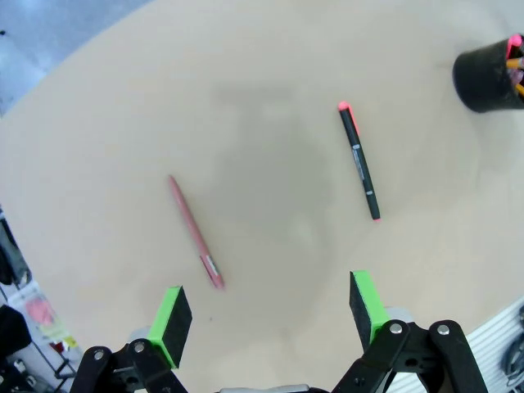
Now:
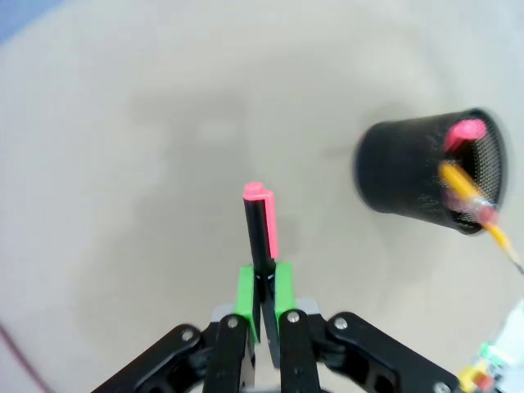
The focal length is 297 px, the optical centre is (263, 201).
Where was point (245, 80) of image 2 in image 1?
[386, 15]
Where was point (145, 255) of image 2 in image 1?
[323, 119]
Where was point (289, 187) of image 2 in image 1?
[416, 84]
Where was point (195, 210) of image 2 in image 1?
[359, 91]
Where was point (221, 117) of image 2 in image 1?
[373, 35]
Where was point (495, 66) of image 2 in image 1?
out of view
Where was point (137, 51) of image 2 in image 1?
out of view
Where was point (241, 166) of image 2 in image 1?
[387, 67]
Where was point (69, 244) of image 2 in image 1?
[265, 109]
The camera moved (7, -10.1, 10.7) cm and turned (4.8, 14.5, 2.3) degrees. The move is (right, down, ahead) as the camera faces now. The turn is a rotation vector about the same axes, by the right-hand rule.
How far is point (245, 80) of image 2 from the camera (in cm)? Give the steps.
Same point in image 1: (386, 15)
Lens distortion: too large to triangulate
Depth by eye: about 20.7 cm
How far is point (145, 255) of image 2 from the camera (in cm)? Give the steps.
Same point in image 1: (323, 119)
Lens distortion: too large to triangulate
Depth by eye: about 20.8 cm
